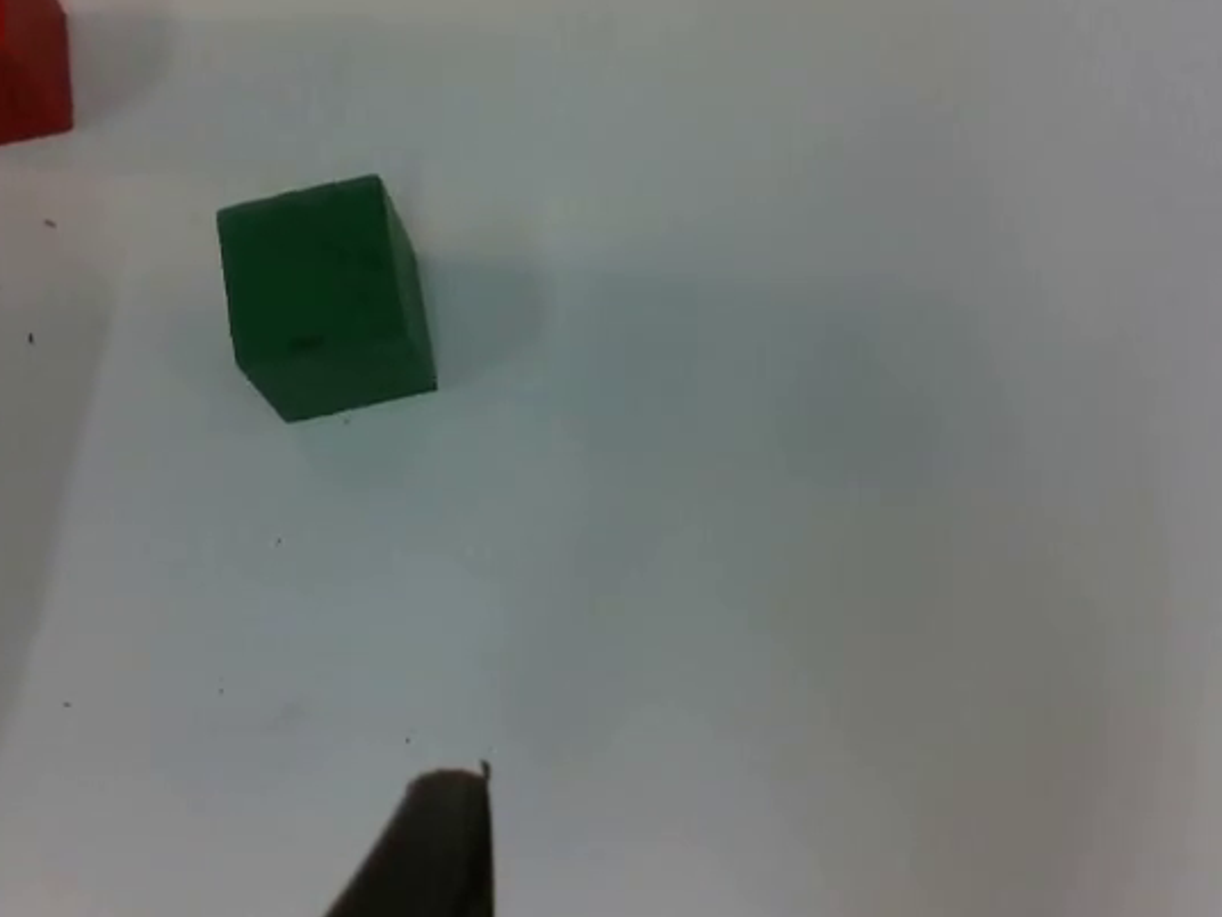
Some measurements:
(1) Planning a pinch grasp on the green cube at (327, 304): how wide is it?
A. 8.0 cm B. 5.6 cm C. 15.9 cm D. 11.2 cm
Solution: B
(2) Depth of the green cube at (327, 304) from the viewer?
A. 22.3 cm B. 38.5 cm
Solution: B
